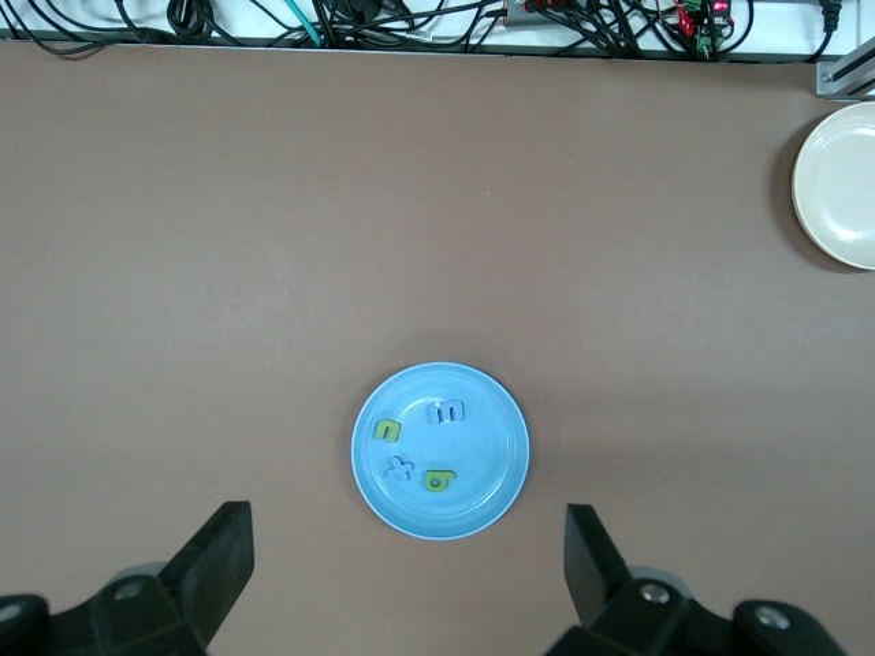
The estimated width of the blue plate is 199mm.
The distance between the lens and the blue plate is 614mm.
